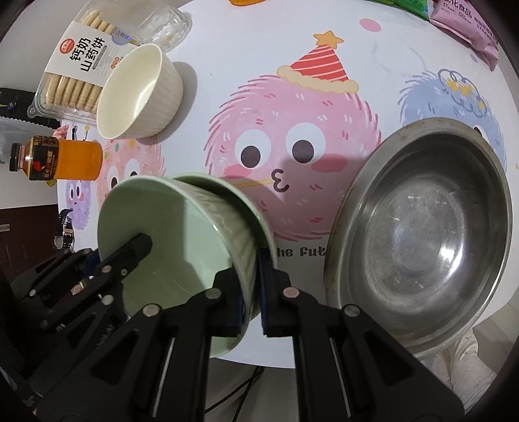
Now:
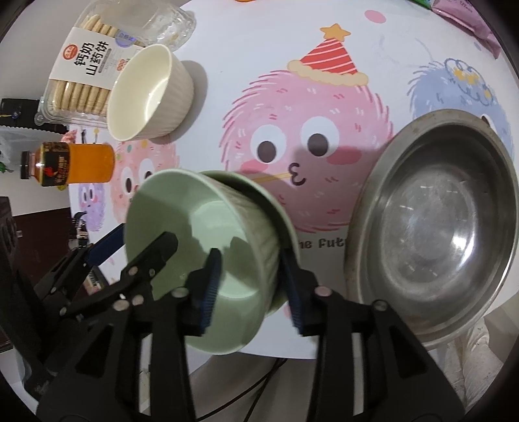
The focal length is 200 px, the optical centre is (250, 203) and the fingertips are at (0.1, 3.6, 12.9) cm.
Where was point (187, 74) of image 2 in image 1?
[177, 75]
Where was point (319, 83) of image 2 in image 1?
[308, 90]
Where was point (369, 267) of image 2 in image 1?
[352, 278]
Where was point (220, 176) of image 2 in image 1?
[199, 180]
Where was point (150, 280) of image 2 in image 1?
[122, 279]
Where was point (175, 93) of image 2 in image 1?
[164, 94]
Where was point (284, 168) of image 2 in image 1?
[268, 174]
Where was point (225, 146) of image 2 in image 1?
[209, 149]
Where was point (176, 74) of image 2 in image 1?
[166, 75]
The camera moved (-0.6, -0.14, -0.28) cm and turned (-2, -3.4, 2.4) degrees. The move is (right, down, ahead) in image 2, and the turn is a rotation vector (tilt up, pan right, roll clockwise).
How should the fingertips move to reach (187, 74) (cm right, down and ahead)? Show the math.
In image 1: (177, 75)
Lens distortion: too large to triangulate
Depth by eye ≈ 17.4 cm
Right of the camera ≈ -6.8 cm
Down from the camera ≈ -13.9 cm
From the fingertips = (right, down, depth) − fingertips = (-6.8, -13.9, 17.4) − (0.1, 3.6, 12.9) = (-6.9, -17.5, 4.5) cm
Between the fingers? no
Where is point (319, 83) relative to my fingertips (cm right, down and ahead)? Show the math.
In image 1: (308, 90)
Lens distortion: too large to triangulate
Depth by eye ≈ 14.9 cm
Right of the camera ≈ 6.2 cm
Down from the camera ≈ -10.8 cm
From the fingertips = (right, down, depth) − fingertips = (6.2, -10.8, 14.9) − (0.1, 3.6, 12.9) = (6.1, -14.4, 2.0) cm
Between the fingers? no
